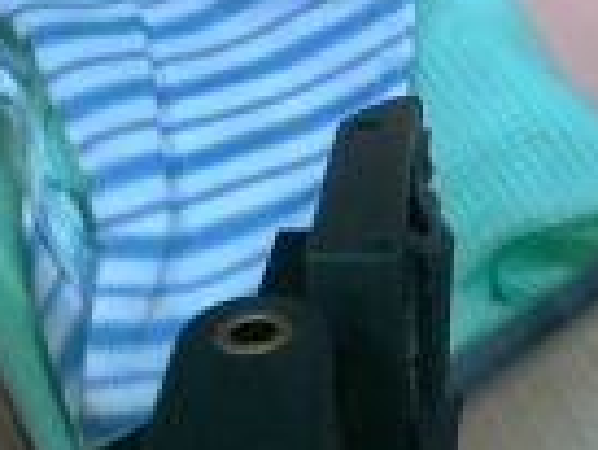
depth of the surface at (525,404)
0.20 metres
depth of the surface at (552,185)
0.17 metres
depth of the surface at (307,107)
0.19 metres
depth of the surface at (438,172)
0.18 metres
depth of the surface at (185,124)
0.19 metres
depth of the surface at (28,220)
0.20 metres
